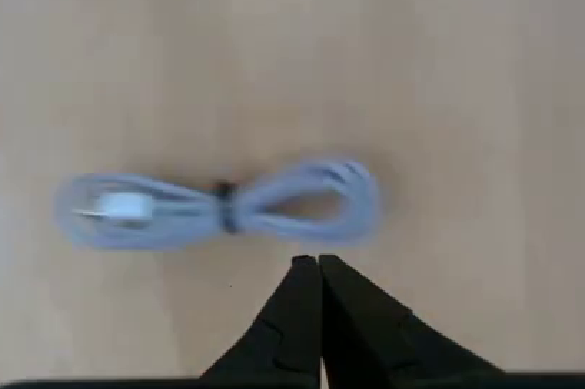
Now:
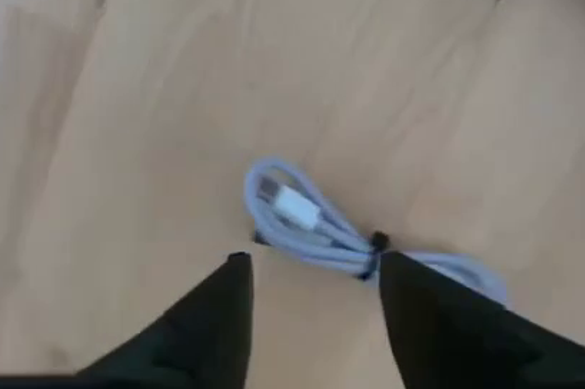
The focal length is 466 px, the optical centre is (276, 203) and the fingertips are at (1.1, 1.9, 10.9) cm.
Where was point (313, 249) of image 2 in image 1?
[167, 231]
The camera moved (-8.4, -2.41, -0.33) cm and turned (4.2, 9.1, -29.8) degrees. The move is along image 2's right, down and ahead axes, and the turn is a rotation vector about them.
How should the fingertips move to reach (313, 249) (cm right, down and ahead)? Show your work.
Match in image 1: (167, 231)
Lens distortion: small
With the camera's turn undone = (167, 231) rotated by (-4.2, -9.1, 29.8) degrees = (80, 186)
Parallax in x = 80 - 313 = -233 px
Pixels from centre = 80 - 276 = -196 px
Depth = (focal length * move right - pixels from centre * move ahead) / parallax = (466 * (-8.4) - (-196) * (-0.33)) / (-233) = (-3914.4 - 64.68) / (-233) = -3979.08 / (-233) = 17.1 cm
Right of the camera = (x - centre x) * depth / focal length = (313 - 276) * 17.1 / 466 = 1.4 cm
Down from the camera = (y - centre y) * depth / focal length = (249 - 203) * 17.1 / 466 = 1.7 cm
From the fingertips = (right, down, depth) - fingertips = (1.4, 1.7, 17.1) - (1.1, 1.9, 10.9) = (0.3, -0.2, 6.2) cm
If I closed now, would that point be between the fingertips? no
